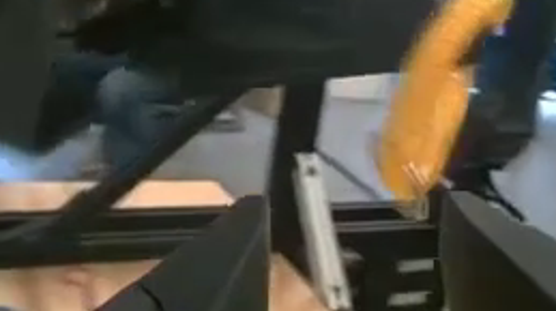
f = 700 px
The nearer to the camera, of the spot at (127, 264) and the spot at (316, 20), is the spot at (316, 20).
The spot at (537, 41) appears at a camera distance of 71.8 cm.
Relative to the camera, the spot at (477, 230) sits at a depth of 9.1 cm.
